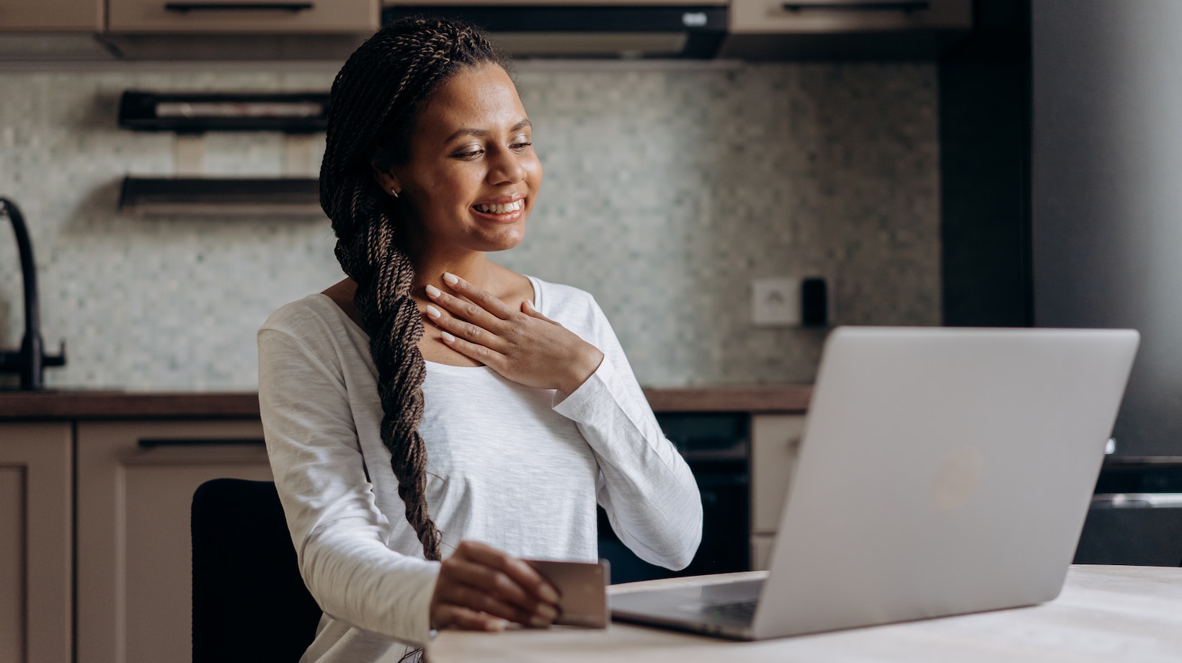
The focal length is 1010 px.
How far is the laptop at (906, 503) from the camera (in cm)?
69.0
